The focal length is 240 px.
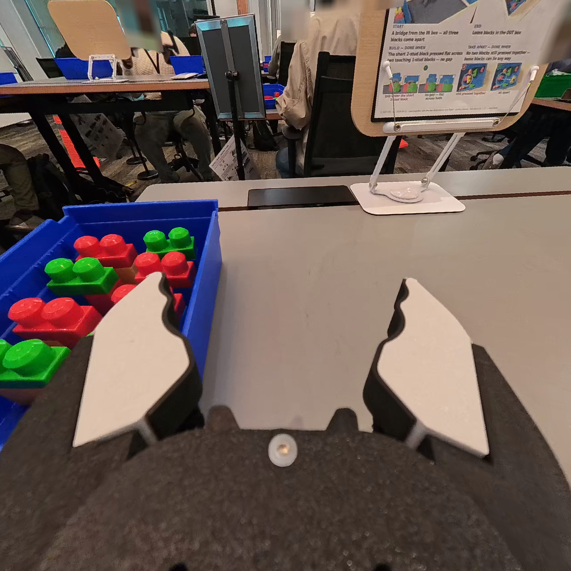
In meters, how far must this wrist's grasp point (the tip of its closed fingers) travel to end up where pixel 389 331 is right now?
0.07

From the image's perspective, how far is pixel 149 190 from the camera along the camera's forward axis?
24.51 inches

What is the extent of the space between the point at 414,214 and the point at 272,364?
1.469ft

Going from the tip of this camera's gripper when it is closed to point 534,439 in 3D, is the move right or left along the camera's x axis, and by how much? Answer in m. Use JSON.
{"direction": "right", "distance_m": 0.059}

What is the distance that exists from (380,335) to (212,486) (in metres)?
0.29

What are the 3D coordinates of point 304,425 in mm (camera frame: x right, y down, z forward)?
(18, 132, 226)

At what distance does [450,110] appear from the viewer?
426 millimetres

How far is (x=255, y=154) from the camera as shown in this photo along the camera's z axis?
10.322 feet

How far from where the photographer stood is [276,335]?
0.30 m

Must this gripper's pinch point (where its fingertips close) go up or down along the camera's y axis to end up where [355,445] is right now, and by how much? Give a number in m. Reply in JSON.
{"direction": "down", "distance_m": 0.043}

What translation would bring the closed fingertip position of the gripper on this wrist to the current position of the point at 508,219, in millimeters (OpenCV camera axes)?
(460, -127, 350)

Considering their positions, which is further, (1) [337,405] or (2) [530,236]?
(2) [530,236]

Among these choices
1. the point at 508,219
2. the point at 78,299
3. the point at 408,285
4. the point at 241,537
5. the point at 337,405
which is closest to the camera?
the point at 241,537

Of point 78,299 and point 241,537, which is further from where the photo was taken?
point 78,299

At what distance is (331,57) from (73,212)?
102.2 cm

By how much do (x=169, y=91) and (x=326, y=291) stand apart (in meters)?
1.74

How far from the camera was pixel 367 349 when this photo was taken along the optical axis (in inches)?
11.14

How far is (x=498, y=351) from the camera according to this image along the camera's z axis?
0.28 m

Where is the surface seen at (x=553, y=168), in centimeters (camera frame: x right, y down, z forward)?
(77.5, -33.7, 69.2)

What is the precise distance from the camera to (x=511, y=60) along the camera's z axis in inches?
15.73

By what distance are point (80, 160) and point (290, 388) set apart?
3.90 m

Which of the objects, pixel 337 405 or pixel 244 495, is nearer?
pixel 244 495

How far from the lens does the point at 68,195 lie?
203.4 centimetres

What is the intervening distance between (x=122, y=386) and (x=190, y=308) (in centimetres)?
13.8

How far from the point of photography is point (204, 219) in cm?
35.5

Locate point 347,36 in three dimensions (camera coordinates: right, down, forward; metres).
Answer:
(0.244, -0.984, 0.946)

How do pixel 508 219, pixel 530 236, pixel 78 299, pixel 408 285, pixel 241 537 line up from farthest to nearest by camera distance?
pixel 508 219
pixel 530 236
pixel 78 299
pixel 408 285
pixel 241 537
